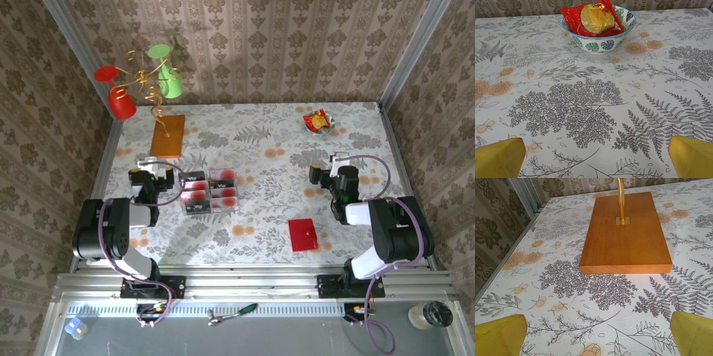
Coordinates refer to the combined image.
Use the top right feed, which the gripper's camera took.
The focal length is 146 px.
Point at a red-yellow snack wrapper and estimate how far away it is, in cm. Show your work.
Location: (592, 18)
Opposite edges: (580, 13), (610, 27)
Size in the image = √((610 − 580)² + (27 − 13)²) = 33 px
True size ≈ 5.5 cm
Depth = focal length × true size ÷ size in the image = 146 × 5.5 ÷ 33 = 24.3 cm
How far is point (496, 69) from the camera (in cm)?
25.6
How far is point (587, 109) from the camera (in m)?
0.193
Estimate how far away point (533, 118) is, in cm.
18.9
